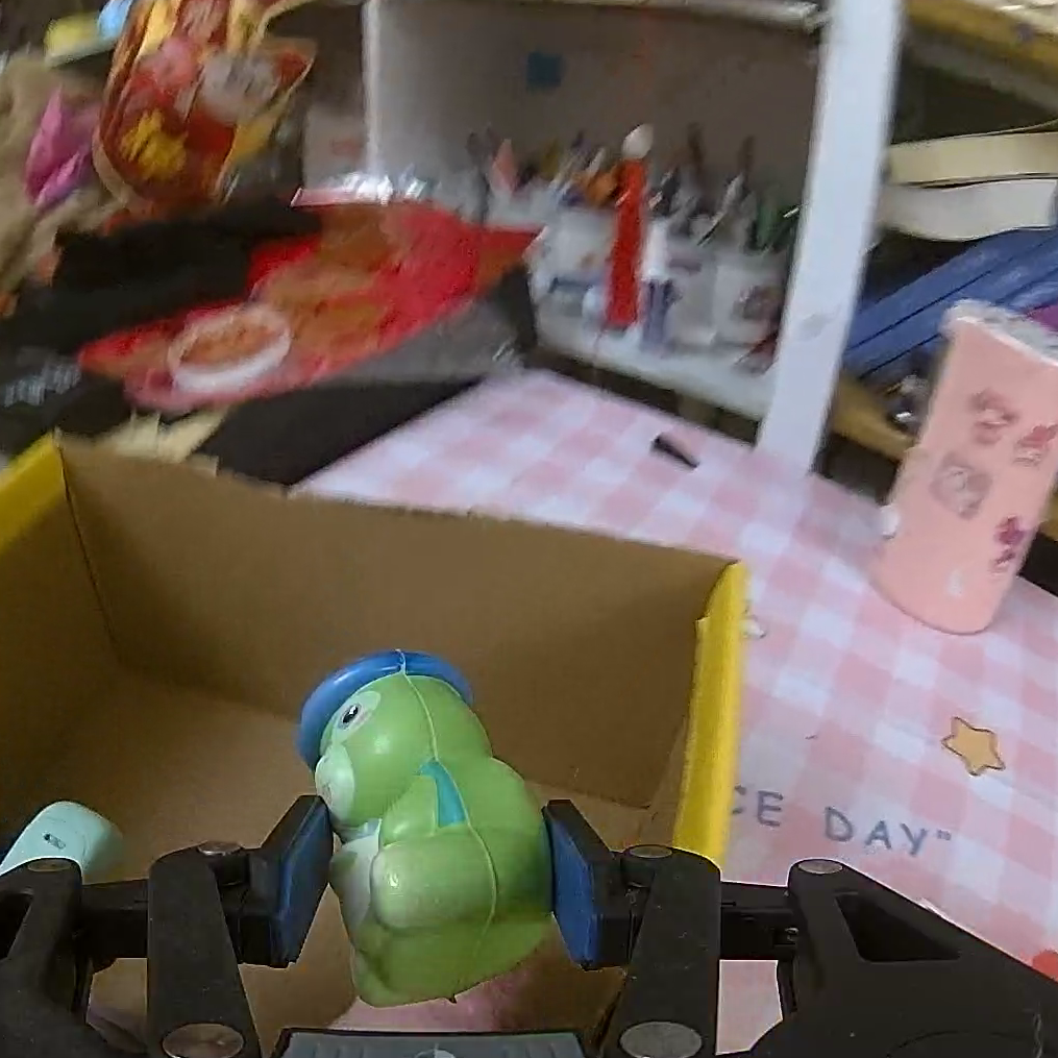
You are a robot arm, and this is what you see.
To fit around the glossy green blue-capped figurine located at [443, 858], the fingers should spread 0.034 meters.
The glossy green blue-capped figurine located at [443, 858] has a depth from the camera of 0.118 meters.
